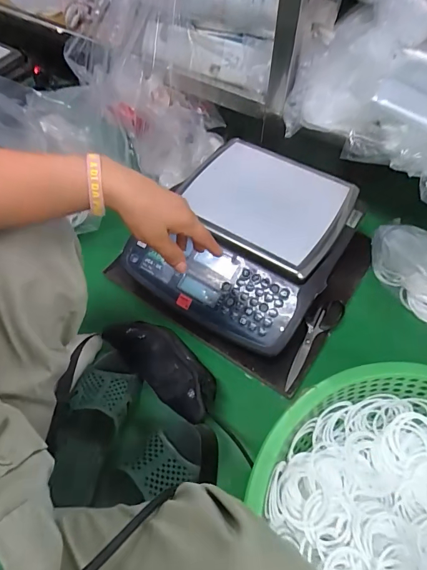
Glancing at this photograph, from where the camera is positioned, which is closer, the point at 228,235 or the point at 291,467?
the point at 291,467

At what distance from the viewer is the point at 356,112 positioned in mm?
678

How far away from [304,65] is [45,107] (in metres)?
0.556

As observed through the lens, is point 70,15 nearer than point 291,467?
No

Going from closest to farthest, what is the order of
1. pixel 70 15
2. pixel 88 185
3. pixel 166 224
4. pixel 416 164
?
pixel 88 185 → pixel 166 224 → pixel 416 164 → pixel 70 15

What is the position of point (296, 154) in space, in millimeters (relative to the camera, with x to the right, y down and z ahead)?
(179, -281, 796)

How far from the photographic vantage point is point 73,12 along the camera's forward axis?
958mm

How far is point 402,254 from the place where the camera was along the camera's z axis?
49.5 cm

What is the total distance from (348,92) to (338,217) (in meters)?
0.230

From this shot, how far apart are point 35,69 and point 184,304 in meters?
0.930

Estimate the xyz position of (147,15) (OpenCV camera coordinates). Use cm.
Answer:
(-14.1, -57.1, 78.6)

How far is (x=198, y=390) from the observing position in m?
0.532

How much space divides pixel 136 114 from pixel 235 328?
52.0 centimetres

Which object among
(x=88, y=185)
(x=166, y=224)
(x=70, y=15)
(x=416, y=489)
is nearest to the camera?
(x=88, y=185)

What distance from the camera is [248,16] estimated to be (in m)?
0.723

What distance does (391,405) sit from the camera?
0.547 metres

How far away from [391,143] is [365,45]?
199mm

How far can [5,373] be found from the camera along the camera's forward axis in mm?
367

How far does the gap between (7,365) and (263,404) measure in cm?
39.5

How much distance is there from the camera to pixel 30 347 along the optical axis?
379 mm

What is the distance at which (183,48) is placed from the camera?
0.834 m

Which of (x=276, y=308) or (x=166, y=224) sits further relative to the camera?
(x=276, y=308)

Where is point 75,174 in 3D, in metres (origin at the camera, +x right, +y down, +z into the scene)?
(-0.118, -0.095, 0.317)
